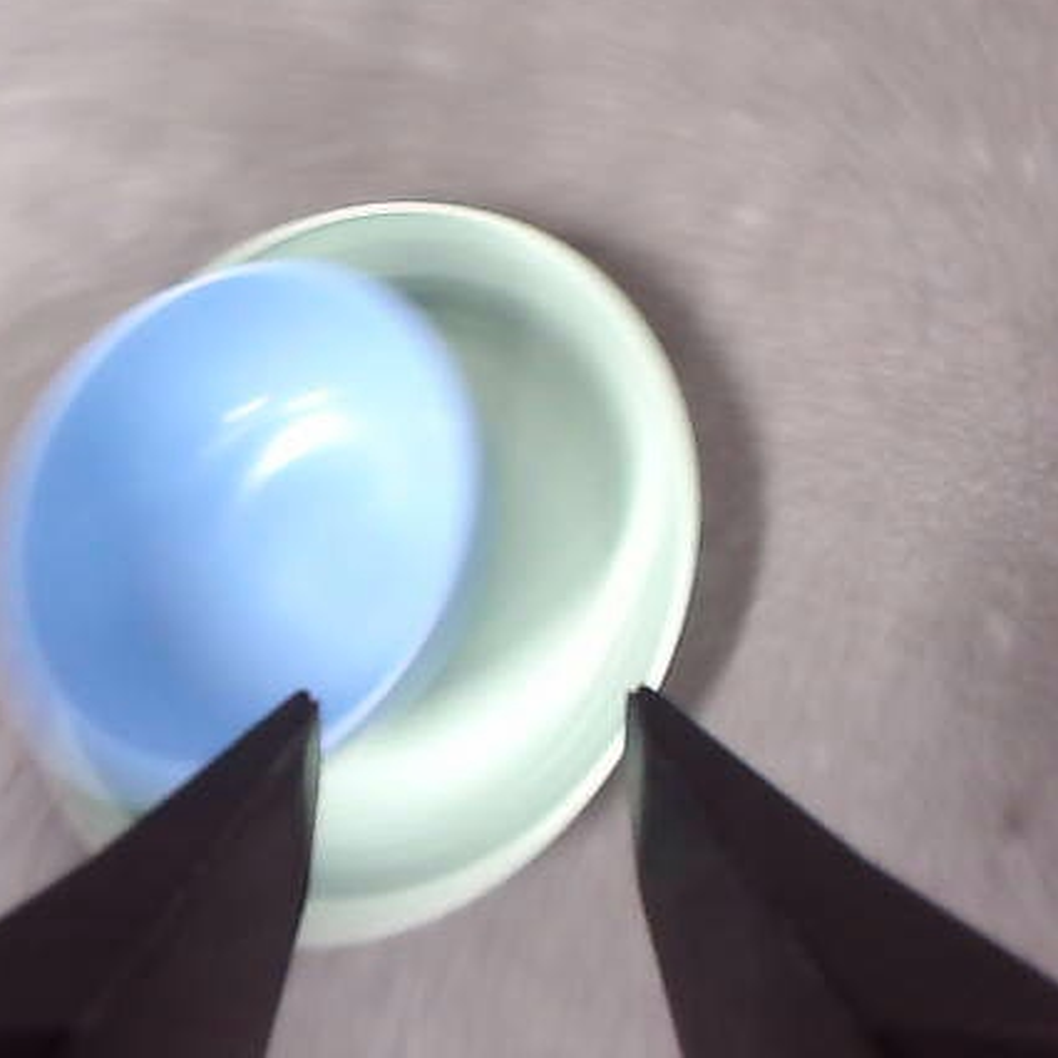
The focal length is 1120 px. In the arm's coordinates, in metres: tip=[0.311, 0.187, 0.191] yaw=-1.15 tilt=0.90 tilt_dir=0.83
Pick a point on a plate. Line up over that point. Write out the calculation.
Plate: at (584, 512)
Going straight down, the gripper lands at: (776, 856)
Error right in the image ~ -0.038 m
Error up in the image ~ 0.085 m
Image right, in the arm's axes = (cos(yaw), sin(yaw)) = (cos(-1.15), sin(-1.15)) = (0.408, -0.913)
Image up, in the arm's axes = (-sin(yaw), cos(yaw)) = (0.913, 0.408)
Move = error right * image right + error up * image up = -0.038 * (0.408, -0.913) + 0.085 * (0.913, 0.408) = (0.062, 0.069) m
Goal = tip + move = (0.311, 0.187) + (0.062, 0.069) = (0.373, 0.256) m
Distance to move = sqrt(0.062**2 + 0.069**2) = 0.093 m
Lined up before moving (within 0.02 m)? 0.093 >= 0.02, so no
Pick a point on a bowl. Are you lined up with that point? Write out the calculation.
Bowl: at (237, 512)
Going straight down, the gripper lands at: (776, 856)
Error right in the image ~ -0.142 m
Error up in the image ~ 0.099 m
Image right, in the arm's axes = (cos(yaw), sin(yaw)) = (cos(-1.15), sin(-1.15)) = (0.408, -0.913)
Image up, in the arm's axes = (-sin(yaw), cos(yaw)) = (0.913, 0.408)
Move = error right * image right + error up * image up = -0.142 * (0.408, -0.913) + 0.099 * (0.913, 0.408) = (0.032, 0.170) m
Goal = tip + move = (0.311, 0.187) + (0.032, 0.170) = (0.343, 0.357) m
Distance to move = sqrt(0.032**2 + 0.170**2) = 0.173 m
Lined up (within 0.02 m)? 0.173 >= 0.02, so no
